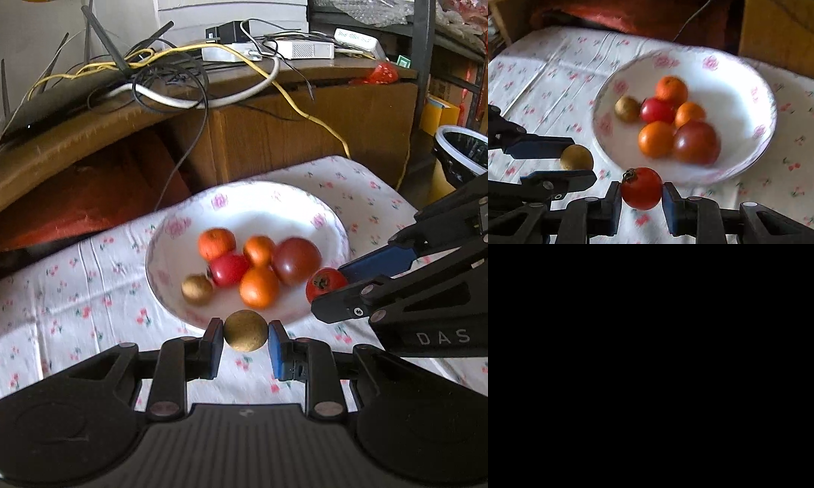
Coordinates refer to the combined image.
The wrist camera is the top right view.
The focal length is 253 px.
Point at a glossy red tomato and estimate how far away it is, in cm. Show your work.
Location: (642, 188)
Edge pixels: (640, 210), (643, 167)
Span in pixels = √((643 - 640)² + (210 - 167)²) = 43 px
True span ≈ 2.6 cm
Depth = focal length · true span / span in pixels = 253 · 2.6 / 43 = 15.3 cm
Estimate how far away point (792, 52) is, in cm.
26.2
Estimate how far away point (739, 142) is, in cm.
22.9
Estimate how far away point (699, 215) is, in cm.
8.7
